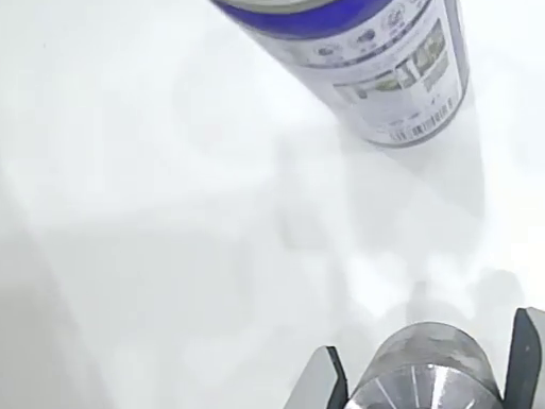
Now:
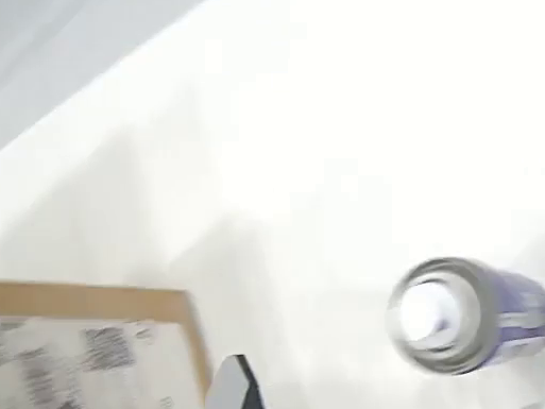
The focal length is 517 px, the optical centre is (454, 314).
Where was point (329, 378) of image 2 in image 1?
[80, 227]
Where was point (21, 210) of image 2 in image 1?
out of view
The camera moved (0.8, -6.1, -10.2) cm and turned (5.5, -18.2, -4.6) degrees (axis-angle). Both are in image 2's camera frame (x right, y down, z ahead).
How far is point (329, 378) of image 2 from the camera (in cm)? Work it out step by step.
In image 1: (80, 227)
Lens distortion: too large to triangulate
Depth ≈ 32.2 cm
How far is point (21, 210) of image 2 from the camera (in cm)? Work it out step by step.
In image 1: out of view, so can't triangulate
Depth ≈ 45.9 cm
